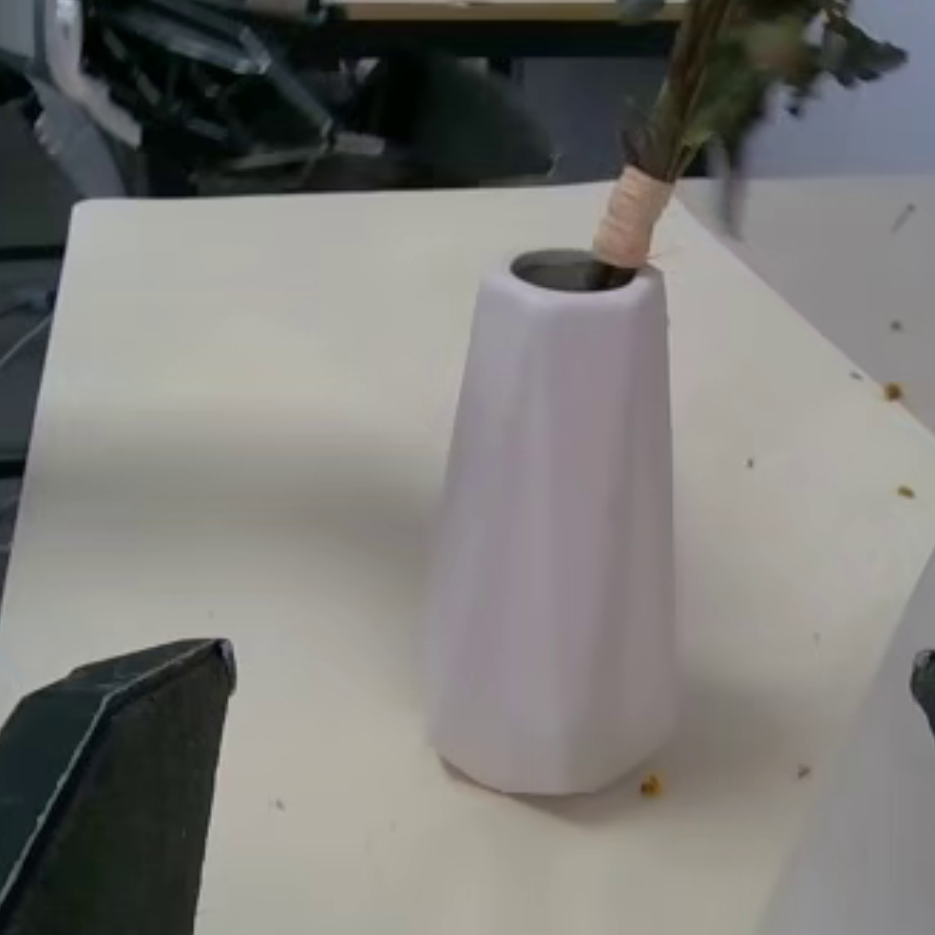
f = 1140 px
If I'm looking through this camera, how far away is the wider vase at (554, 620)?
283mm
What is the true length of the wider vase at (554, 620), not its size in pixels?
141mm
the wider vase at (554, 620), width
58mm
